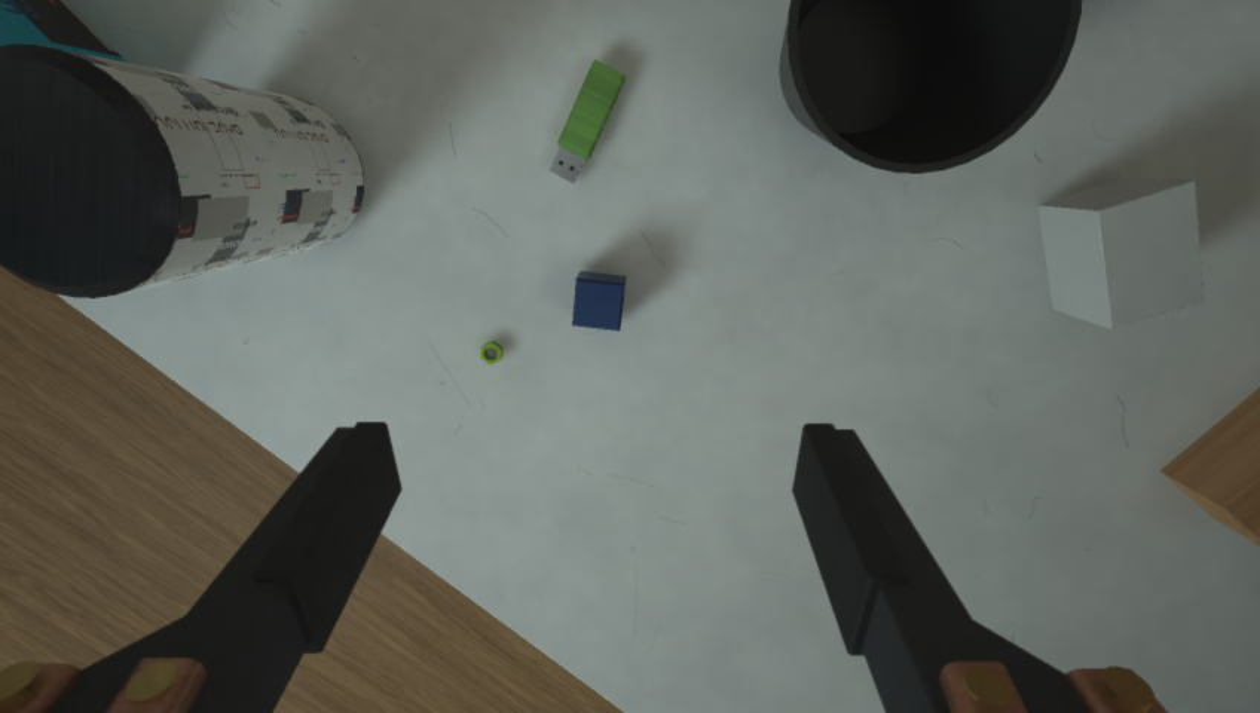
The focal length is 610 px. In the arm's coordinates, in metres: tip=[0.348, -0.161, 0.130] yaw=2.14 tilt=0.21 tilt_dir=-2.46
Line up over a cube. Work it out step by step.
Cube: pixel (599, 300)
Where the gripper would land: (626, 284)
Gap right in the image: about -0.011 m
Gap up in the image: about -0.004 m
Image right, in the arm's axes = (cos(yaw), sin(yaw)) = (cos(2.14), sin(2.14)) = (-0.539, 0.842)
Image up, in the arm's axes = (-sin(yaw), cos(yaw)) = (-0.842, -0.539)
Move = gap right * image right + gap up * image up = -0.011 * (-0.539, 0.842) + (-0.004) * (-0.842, -0.539) = (0.009, -0.007) m
New position = tip + move = (0.348, -0.161) + (0.009, -0.007) = (0.357, -0.168) m
Length of the move = sqrt(0.009^2 + (-0.007)^2) = 0.011 m
Lined up already (within 0.02 m)? 0.011 < 0.02, so yes
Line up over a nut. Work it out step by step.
Nut: pixel (489, 358)
Where the gripper would land: (626, 284)
Gap right in the image: about -0.066 m
Gap up in the image: about -0.037 m
Image right, in the arm's axes = (cos(yaw), sin(yaw)) = (cos(2.14), sin(2.14)) = (-0.539, 0.842)
Image up, in the arm's axes = (-sin(yaw), cos(yaw)) = (-0.842, -0.539)
Move = gap right * image right + gap up * image up = -0.066 * (-0.539, 0.842) + (-0.037) * (-0.842, -0.539) = (0.067, -0.036) m
New position = tip + move = (0.348, -0.161) + (0.067, -0.036) = (0.415, -0.197) m
Length of the move = sqrt(0.067^2 + (-0.036)^2) = 0.076 m
Lined up already (within 0.02 m)? 0.076 >= 0.02, so no
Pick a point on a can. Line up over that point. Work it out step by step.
Can: pixel (158, 174)
Where the gripper would land: (626, 284)
Gap right in the image: about -0.120 m
Gap up in the image: about 0.050 m
Image right, in the arm's axes = (cos(yaw), sin(yaw)) = (cos(2.14), sin(2.14)) = (-0.539, 0.842)
Image up, in the arm's axes = (-sin(yaw), cos(yaw)) = (-0.842, -0.539)
Move = gap right * image right + gap up * image up = -0.120 * (-0.539, 0.842) + 0.050 * (-0.842, -0.539) = (0.023, -0.128) m
New position = tip + move = (0.348, -0.161) + (0.023, -0.128) = (0.371, -0.289) m
Length of the move = sqrt(0.023^2 + (-0.128)^2) = 0.130 m
Lined up already (within 0.02 m)? 0.130 >= 0.02, so no
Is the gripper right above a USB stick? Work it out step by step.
USB stick: pixel (587, 121)
Where the gripper would land: (626, 284)
Gap right in the image: about -0.016 m
Gap up in the image: about 0.071 m
Image right, in the arm's axes = (cos(yaw), sin(yaw)) = (cos(2.14), sin(2.14)) = (-0.539, 0.842)
Image up, in the arm's axes = (-sin(yaw), cos(yaw)) = (-0.842, -0.539)
Move = gap right * image right + gap up * image up = -0.016 * (-0.539, 0.842) + 0.071 * (-0.842, -0.539) = (-0.051, -0.052) m
New position = tip + move = (0.348, -0.161) + (-0.051, -0.052) = (0.297, -0.213) m
Length of the move = sqrt((-0.051)^2 + (-0.052)^2) = 0.073 m
Lined up (within 0.02 m)? 0.073 >= 0.02, so no
